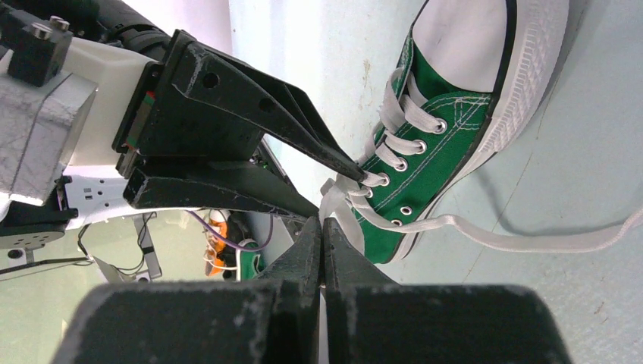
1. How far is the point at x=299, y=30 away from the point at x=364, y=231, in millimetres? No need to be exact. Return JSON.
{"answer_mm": 280}
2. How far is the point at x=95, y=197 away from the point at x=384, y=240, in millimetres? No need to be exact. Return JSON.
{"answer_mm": 391}
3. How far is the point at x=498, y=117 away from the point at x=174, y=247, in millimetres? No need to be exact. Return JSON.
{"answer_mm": 1085}
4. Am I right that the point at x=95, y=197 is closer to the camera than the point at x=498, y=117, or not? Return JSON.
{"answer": false}
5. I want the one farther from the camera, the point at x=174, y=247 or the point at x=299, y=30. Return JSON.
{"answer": "point at x=174, y=247"}
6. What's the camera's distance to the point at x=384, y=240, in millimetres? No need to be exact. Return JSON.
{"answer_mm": 270}
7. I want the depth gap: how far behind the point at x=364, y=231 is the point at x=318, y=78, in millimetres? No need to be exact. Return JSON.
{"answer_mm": 133}
